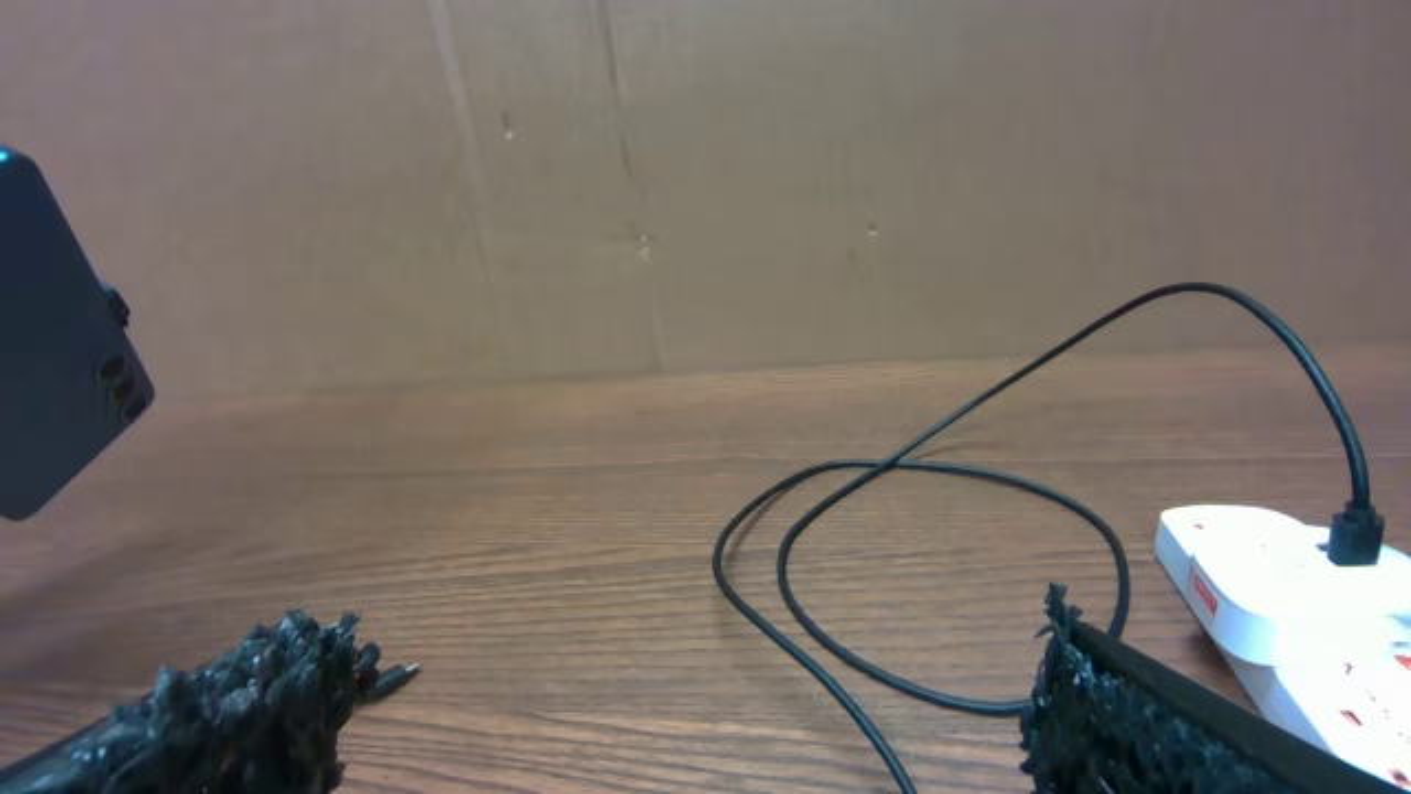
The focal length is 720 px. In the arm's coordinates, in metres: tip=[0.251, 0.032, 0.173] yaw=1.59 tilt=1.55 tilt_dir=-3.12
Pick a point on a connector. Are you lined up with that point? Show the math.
Connector: at (1354, 537)
Where the gripper would land if it went straight down: below the image
Gap right in the image ≈ 0.227 m
Gap up in the image ≈ 0.142 m
Image right, in the arm's axes = (cos(yaw), sin(yaw)) = (cos(1.59), sin(1.59)) = (-0.019, 1.000)
Image up, in the arm's axes = (-sin(yaw), cos(yaw)) = (-1.000, -0.019)
Move = gap right × image right + gap up × image up = 0.227 × (-0.019, 1.000) + 0.142 × (-1.000, -0.019) = (-0.146, 0.224) m
Goal = tip + move = (0.251, 0.032) + (-0.146, 0.224) = (0.105, 0.256) m
Distance to move = √((-0.146)² + 0.224²) = 0.267 m
Lined up (within 0.02 m)? 0.267 ≥ 0.02, so no
